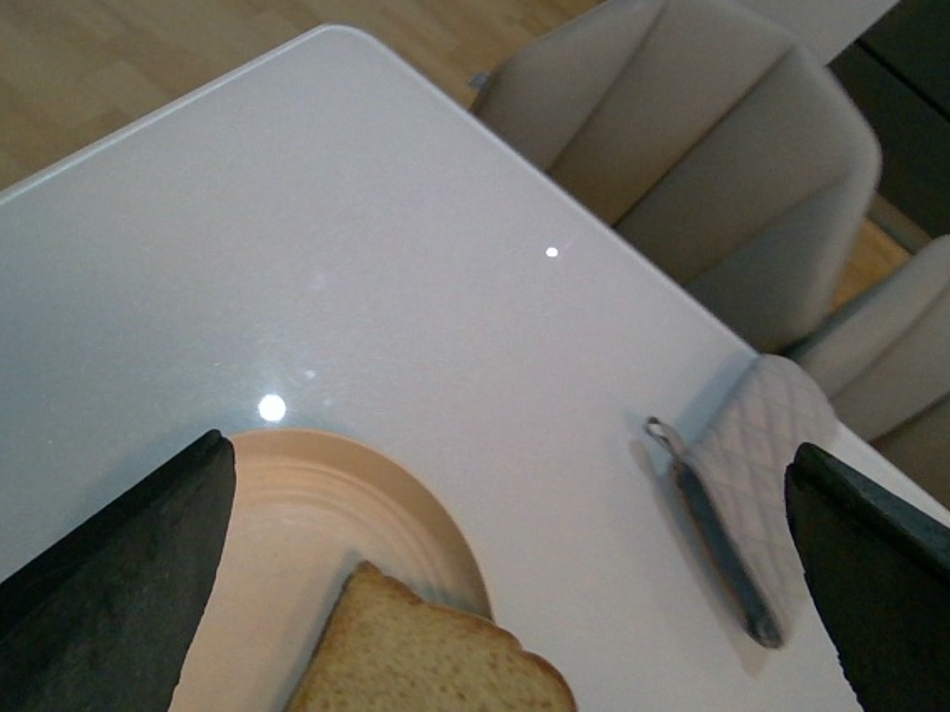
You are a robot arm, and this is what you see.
What is the two-direction offset between the gripper axis and the bread at (396,652)?
Answer: 3.3 cm to the left, 23.8 cm down.
For the fingers to point straight at the plate at (324,503), how much horizontal and vertical travel is needed?
Answer: 7.8 cm to the left, 21.5 cm down.
The plate at (324,503) is how far from the camera?
Answer: 38.5 cm.
